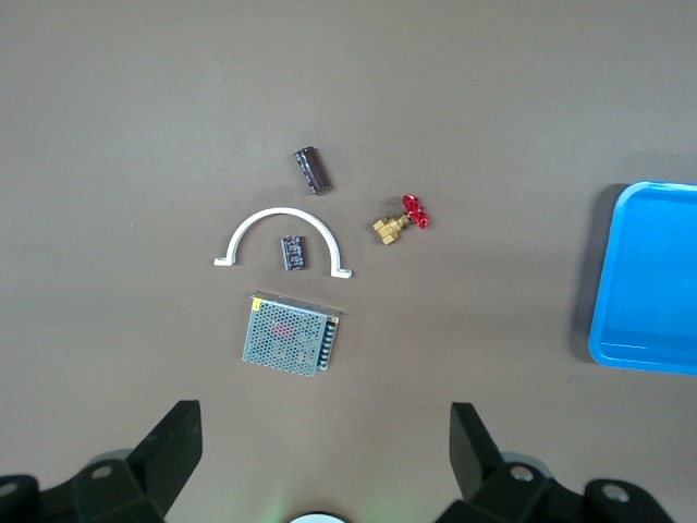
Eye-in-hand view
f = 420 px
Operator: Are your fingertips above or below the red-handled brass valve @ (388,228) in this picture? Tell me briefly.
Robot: The fingertips appear below the red-handled brass valve @ (388,228) in the picture.
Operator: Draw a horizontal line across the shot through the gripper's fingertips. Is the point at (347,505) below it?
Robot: Yes.
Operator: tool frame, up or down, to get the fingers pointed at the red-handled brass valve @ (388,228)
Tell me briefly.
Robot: Move the gripper up.
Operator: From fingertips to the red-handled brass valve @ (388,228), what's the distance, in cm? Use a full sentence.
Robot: The separation between the fingertips and the red-handled brass valve @ (388,228) measures 44.5 cm.
